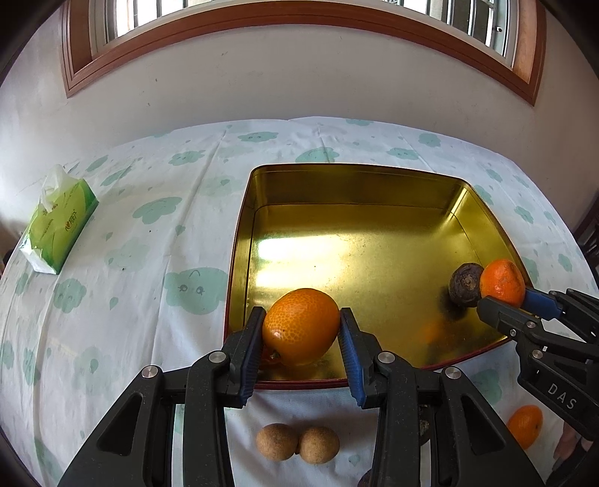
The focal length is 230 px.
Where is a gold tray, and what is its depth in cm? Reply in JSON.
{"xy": [377, 237], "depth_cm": 21.2}
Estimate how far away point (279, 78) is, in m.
0.43
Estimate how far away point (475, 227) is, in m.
0.20
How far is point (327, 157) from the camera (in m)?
0.30
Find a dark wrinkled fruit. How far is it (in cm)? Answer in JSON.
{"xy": [464, 283], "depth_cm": 15.5}
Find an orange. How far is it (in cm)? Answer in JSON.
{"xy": [300, 327], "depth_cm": 9.7}
